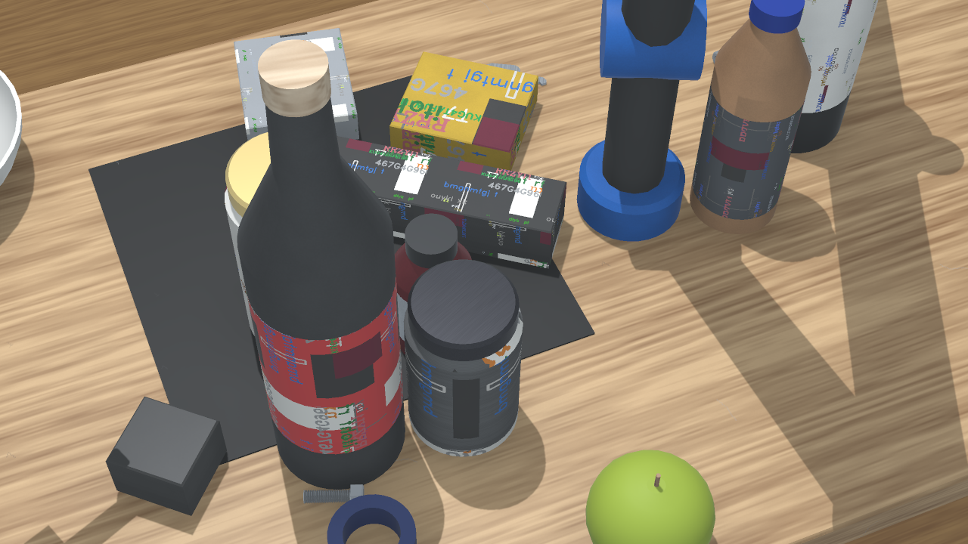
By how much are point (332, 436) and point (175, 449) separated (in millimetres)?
92

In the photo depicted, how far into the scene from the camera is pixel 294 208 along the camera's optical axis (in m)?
0.662

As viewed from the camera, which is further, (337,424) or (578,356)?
(578,356)

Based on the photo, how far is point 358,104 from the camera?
101.9 centimetres

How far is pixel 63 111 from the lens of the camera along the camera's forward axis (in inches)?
39.89

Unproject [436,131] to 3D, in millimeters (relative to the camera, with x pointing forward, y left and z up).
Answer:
(968, 32, 94)

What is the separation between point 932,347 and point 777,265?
4.29 inches

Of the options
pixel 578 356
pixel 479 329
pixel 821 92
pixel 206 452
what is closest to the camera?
pixel 479 329

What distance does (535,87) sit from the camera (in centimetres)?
99.9

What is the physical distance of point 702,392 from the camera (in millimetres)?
876

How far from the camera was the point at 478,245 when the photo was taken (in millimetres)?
930

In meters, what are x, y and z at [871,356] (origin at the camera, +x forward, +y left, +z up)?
(0.894, -0.239, -0.052)

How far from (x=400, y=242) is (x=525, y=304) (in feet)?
0.311

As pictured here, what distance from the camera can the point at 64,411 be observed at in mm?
863

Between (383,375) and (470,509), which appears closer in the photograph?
(383,375)

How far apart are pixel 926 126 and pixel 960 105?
3.5cm

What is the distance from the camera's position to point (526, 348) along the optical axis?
893mm
